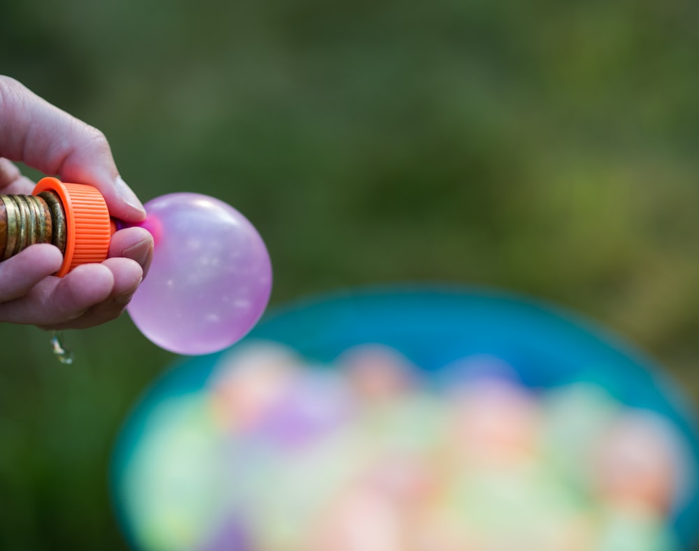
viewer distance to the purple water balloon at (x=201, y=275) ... 51.2 centimetres
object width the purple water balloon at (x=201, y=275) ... 6.5 centimetres
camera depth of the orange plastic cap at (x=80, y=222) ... 47.4 centimetres
